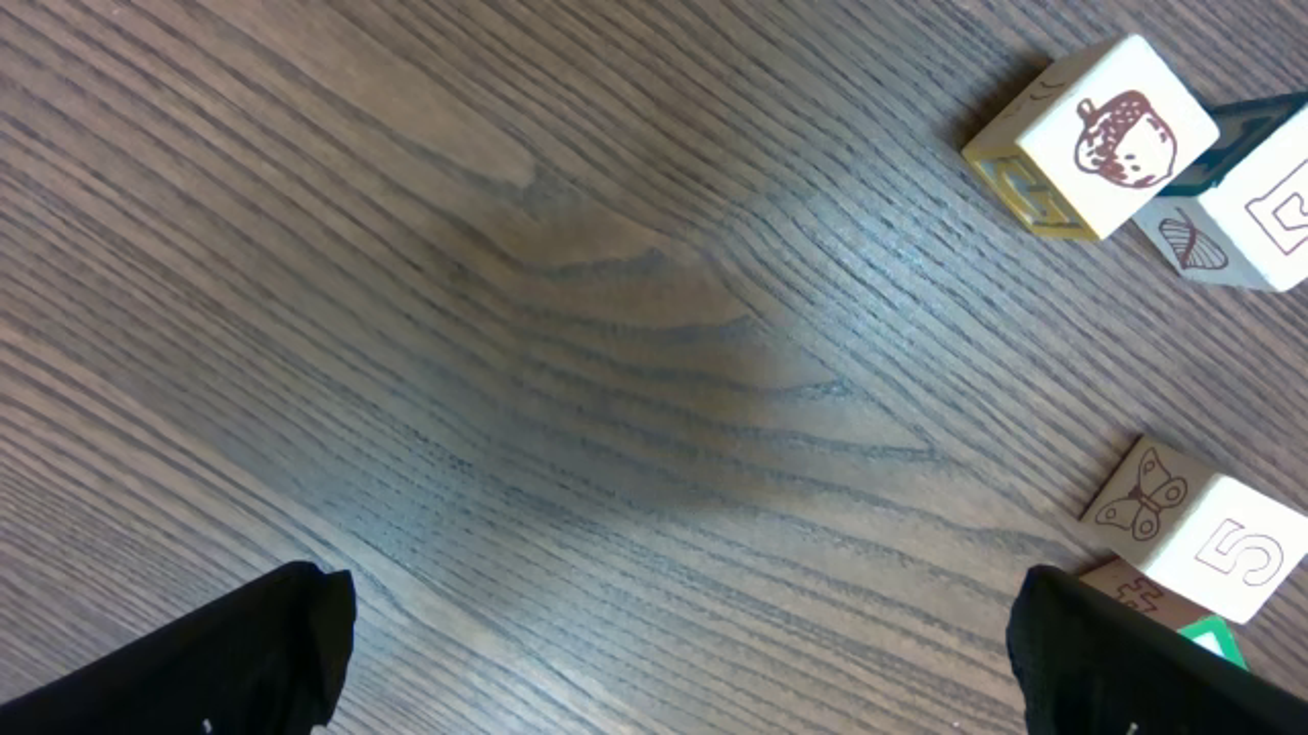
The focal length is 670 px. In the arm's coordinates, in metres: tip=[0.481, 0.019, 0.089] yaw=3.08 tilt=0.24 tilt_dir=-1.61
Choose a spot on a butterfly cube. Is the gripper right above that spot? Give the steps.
Butterfly cube: at (1196, 529)
Where the gripper would land: (657, 419)
Gap right in the picture ≈ 0.130 m
Gap up in the picture ≈ -0.017 m
Picture right, in the arm's axes = (cos(yaw), sin(yaw)) = (cos(3.08), sin(3.08)) = (-0.998, 0.062)
Picture up, in the arm's axes = (-sin(yaw), cos(yaw)) = (-0.062, -0.998)
Move = gap right × picture right + gap up × picture up = 0.130 × (-0.998, 0.062) + (-0.017) × (-0.062, -0.998) = (-0.129, 0.025) m
Target = tip + move = (0.481, 0.019) + (-0.129, 0.025) = (0.352, 0.044) m
Length of the move = √((-0.129)² + 0.025²) = 0.131 m
Lined up (within 0.02 m)? 0.131 ≥ 0.02, so no
